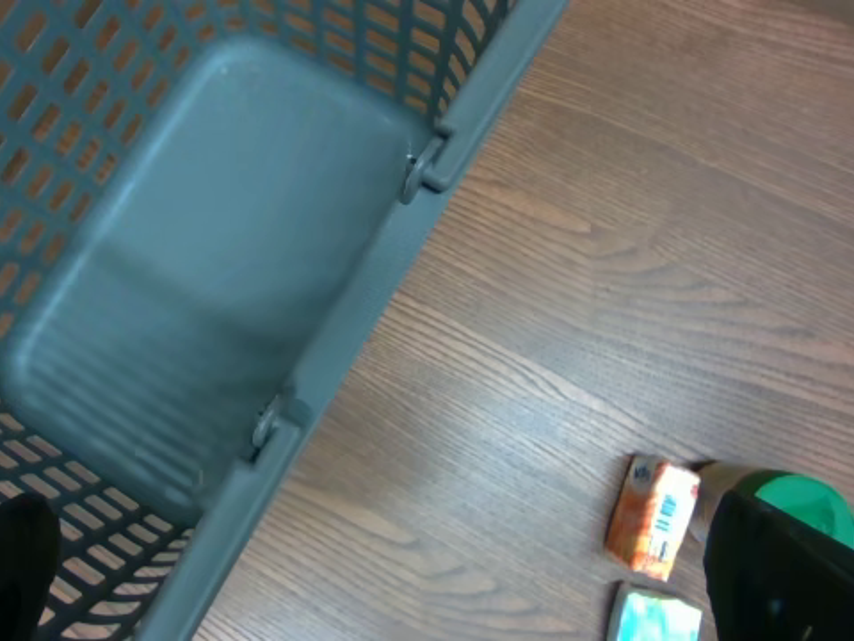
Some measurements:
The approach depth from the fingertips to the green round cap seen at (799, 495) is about 7.7 inches.
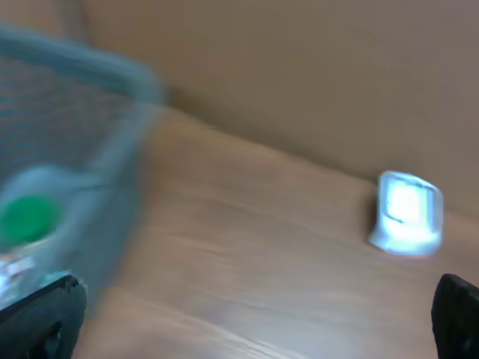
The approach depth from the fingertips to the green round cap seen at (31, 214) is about 11.7 inches.
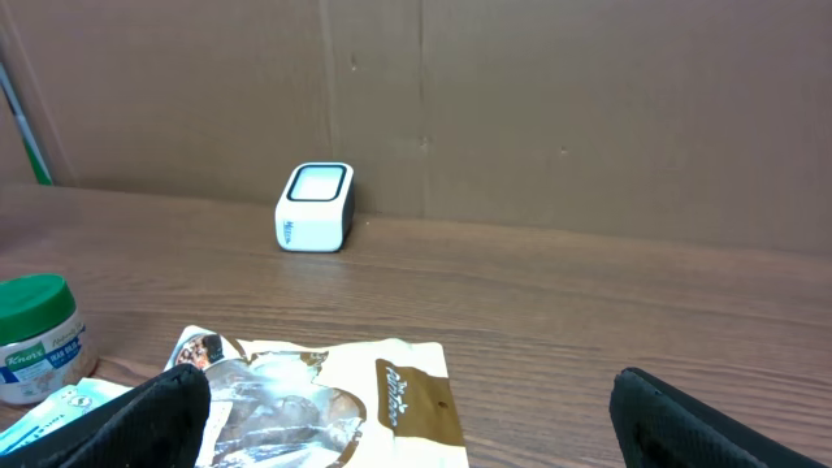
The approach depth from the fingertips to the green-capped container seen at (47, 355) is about 7.1 inches.
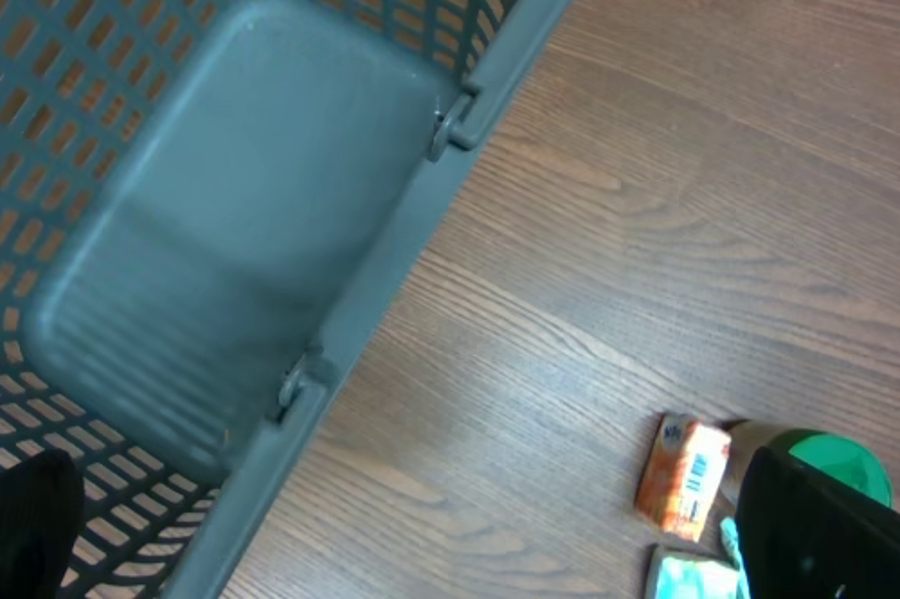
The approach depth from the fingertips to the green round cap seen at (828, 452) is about 7.8 inches.
